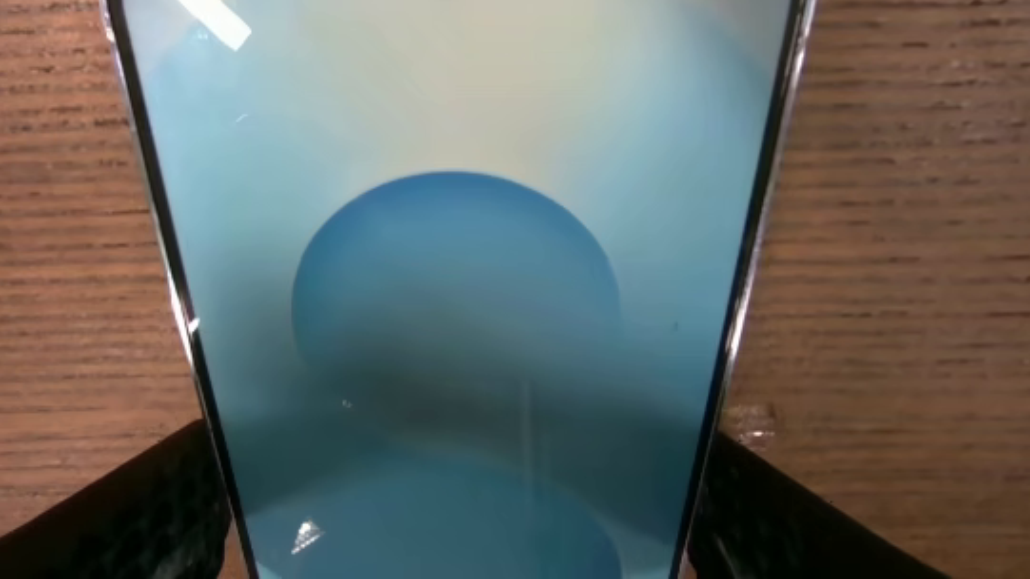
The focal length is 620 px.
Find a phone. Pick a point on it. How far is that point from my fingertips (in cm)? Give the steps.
Where the fingertips would meet: at (459, 456), depth ≈ 9.5 cm
Phone: at (457, 94), depth ≈ 6.6 cm
Ahead = object depth − fingertip depth = 6.6 − 9.5 = -2.9 cm
Right of the fingertips ≈ 0.0 cm
Down from the fingertips ≈ -4.9 cm
Straight-line distance = √(ahead² + right² + down²) = √((-2.9)² + 0.0² + (-4.9)²) = 5.7 cm
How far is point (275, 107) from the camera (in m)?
0.067
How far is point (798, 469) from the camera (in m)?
0.104
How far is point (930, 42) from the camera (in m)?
0.074
